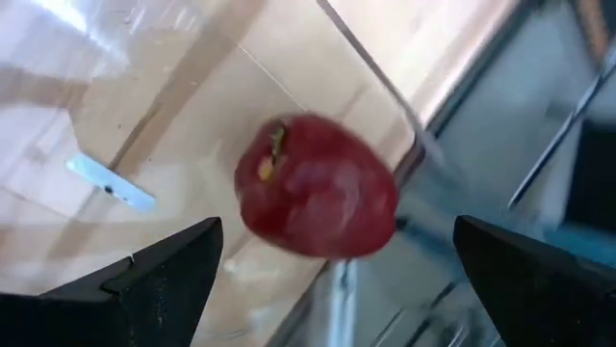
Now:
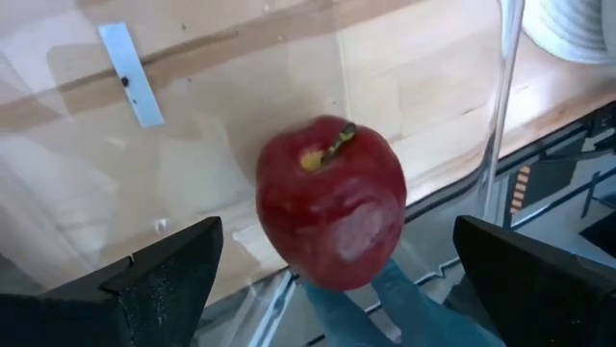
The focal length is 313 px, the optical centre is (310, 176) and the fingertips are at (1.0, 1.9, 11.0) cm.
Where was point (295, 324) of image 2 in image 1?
[371, 292]
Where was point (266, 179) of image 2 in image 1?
[242, 200]
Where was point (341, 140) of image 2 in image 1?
[276, 140]
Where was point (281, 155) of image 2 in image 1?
[246, 176]
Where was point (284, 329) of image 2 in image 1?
[363, 301]
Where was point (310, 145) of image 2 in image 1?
[261, 157]
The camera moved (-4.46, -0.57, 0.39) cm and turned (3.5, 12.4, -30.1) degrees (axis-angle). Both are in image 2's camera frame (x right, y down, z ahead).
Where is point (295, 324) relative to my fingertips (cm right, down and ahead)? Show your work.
Same point in image 1: (371, 292)
Lens distortion: small
With the camera's turn undone = (371, 292) rotated by (-3.5, -12.4, 30.1) degrees = (233, 312)
Disparity in x = 233 - 295 = -62 px
Pixels from centre = 233 - 310 = -77 px
Depth = (focal length * move right - pixels from centre * move ahead) / disparity = (313 * (-4.46) - (-77) * 0.39) / (-62) = (-1395.98 - (-30.03)) / (-62) = -1365.95 / (-62) = 22.0 cm
Right of the camera = (x - centre x) * depth / focal length = (295 - 310) * 22.0 / 313 = -1.1 cm
Down from the camera = (y - centre y) * depth / focal length = (324 - 176) * 22.0 / 313 = 10.4 cm
Offset = (right, down, depth) - fingertips = (-1.1, 10.4, 22.0) - (1.0, 1.9, 11.0) = (-2.1, 8.5, 11.0) cm
Is that point where the fingertips would close? no
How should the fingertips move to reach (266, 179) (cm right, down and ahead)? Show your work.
Same point in image 1: (242, 200)
Lens distortion: small
With the camera's turn undone = (242, 200) rotated by (-3.5, -12.4, 30.1) degrees = (161, 162)
Disparity in x = 161 - 266 = -105 px
Pixels from centre = 161 - 310 = -149 px
Depth = (focal length * move right - pixels from centre * move ahead) / disparity = (313 * (-4.46) - (-149) * 0.39) / (-105) = (-1395.98 - (-58.11)) / (-105) = -1337.87 / (-105) = 12.7 cm
Right of the camera = (x - centre x) * depth / focal length = (266 - 310) * 12.7 / 313 = -1.8 cm
Down from the camera = (y - centre y) * depth / focal length = (179 - 176) * 12.7 / 313 = 0.1 cm
Offset = (right, down, depth) - fingertips = (-1.8, 0.1, 12.7) - (1.0, 1.9, 11.0) = (-2.8, -1.8, 1.7) cm
Is that point where the fingertips would close? no
